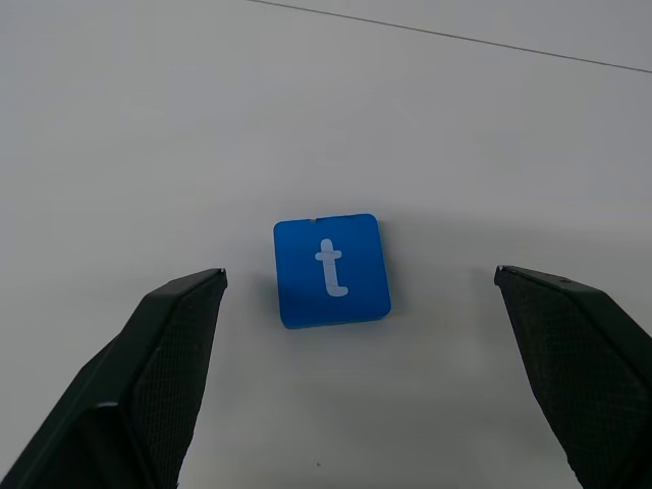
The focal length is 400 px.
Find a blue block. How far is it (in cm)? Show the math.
Pixel: (331, 277)
Edge pixels: (278, 276), (384, 266)
Size in the image = √((384 - 278)² + (276 - 266)²) = 106 px
Real size ≈ 3.1 cm
Distance = focal length × real size / size in the image = 400 × 3.1 / 106 = 11.7 cm
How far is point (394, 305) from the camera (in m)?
0.122
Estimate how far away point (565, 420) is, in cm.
7.3
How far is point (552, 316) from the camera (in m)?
0.078
